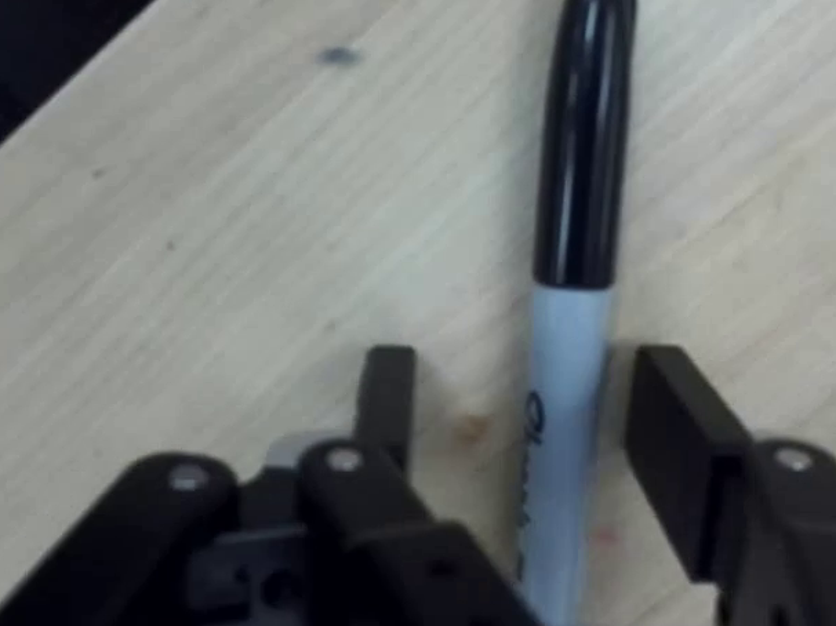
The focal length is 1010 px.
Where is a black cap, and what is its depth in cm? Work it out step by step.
Position in the image: (595, 35)
Edge pixels: (545, 114), (627, 121)
Span in the image = √((627 - 545)² + (121 - 114)²) = 82 px
Actual span ≈ 1.2 cm
Distance = focal length · actual span / span in the image = 1010 · 1.2 / 82 = 14.8 cm
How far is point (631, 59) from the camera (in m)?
0.15
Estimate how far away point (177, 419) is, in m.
0.17
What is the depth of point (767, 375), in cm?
17.3
